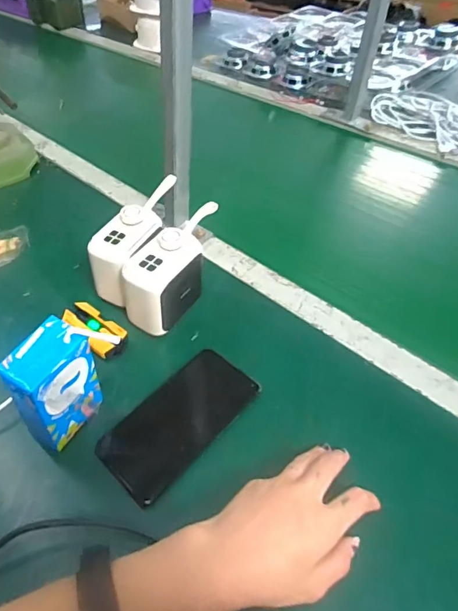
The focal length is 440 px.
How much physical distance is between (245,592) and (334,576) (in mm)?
72

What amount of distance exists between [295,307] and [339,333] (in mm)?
55

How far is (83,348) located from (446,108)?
82.6 cm

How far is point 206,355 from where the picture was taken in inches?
18.77

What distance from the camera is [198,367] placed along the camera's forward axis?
46.6 cm

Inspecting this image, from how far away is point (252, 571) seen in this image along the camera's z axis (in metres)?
0.311

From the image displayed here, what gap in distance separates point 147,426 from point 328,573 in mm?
181

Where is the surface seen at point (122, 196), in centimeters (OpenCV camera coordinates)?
(-17.1, -17.5, 67.4)

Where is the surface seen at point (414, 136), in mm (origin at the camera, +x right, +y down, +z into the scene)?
(321, -305, 825)

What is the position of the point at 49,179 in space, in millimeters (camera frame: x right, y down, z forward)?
(-307, -215, 700)

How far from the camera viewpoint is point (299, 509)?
13.27 inches

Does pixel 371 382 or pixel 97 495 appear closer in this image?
pixel 97 495

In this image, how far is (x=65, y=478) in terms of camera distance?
386 mm

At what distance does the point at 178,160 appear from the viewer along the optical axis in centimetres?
53.4

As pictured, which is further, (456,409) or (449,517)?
(456,409)

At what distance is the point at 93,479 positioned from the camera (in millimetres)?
389

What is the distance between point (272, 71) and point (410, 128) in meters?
0.350

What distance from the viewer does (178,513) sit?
0.375 meters

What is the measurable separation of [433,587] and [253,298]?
0.943 feet

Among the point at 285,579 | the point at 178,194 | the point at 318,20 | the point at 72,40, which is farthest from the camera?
the point at 72,40

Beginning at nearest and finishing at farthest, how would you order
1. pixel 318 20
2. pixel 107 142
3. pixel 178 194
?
pixel 178 194 → pixel 107 142 → pixel 318 20

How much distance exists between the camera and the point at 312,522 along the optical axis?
13.15 inches
